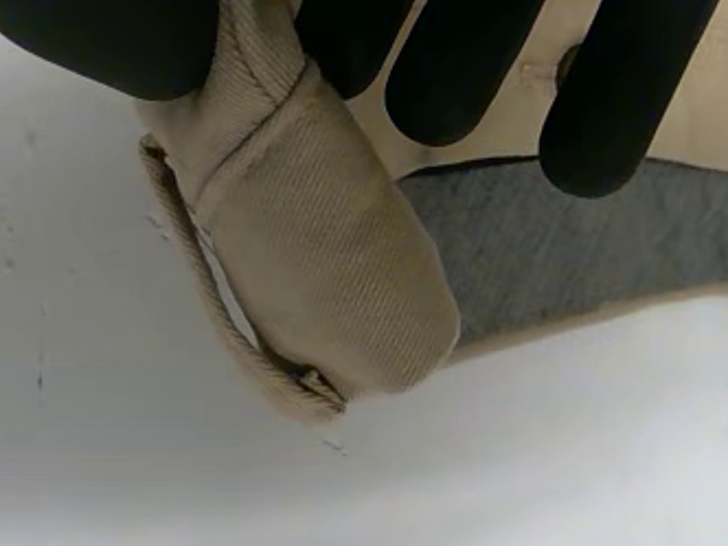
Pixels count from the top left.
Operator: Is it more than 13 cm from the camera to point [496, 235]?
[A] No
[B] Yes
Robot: B
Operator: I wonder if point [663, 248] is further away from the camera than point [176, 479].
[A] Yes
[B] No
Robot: A
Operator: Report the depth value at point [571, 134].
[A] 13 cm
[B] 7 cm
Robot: A
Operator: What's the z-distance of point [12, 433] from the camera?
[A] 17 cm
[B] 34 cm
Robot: A
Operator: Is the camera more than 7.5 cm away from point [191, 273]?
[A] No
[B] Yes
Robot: B
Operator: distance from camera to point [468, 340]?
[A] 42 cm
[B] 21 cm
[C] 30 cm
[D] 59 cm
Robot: B
